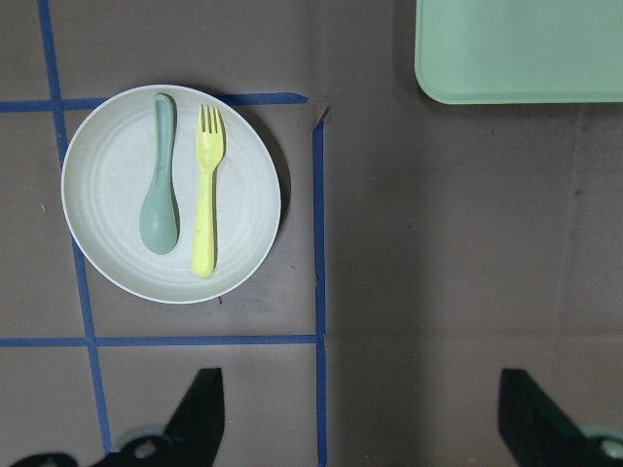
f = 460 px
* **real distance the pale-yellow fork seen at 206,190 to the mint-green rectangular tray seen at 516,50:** 307 mm
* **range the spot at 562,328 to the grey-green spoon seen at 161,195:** 424 mm
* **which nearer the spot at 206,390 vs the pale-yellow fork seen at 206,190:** the spot at 206,390
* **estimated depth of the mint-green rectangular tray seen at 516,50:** 403 mm
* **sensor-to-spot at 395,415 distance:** 496 mm
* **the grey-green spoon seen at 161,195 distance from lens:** 431 mm
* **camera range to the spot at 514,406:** 128 mm
